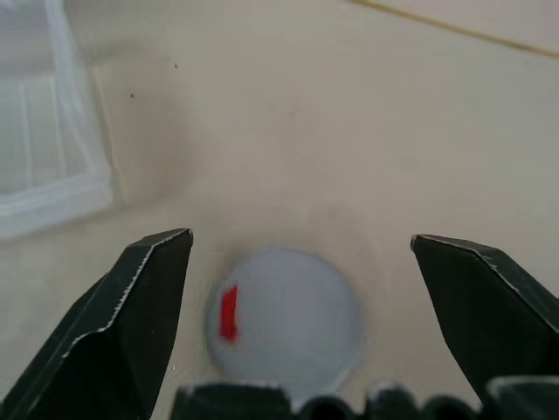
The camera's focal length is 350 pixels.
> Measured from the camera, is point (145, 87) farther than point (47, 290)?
yes
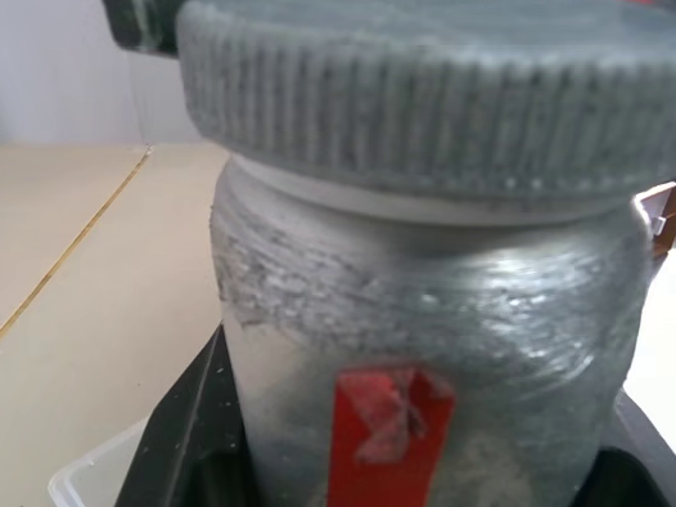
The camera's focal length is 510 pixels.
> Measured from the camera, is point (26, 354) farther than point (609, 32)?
yes
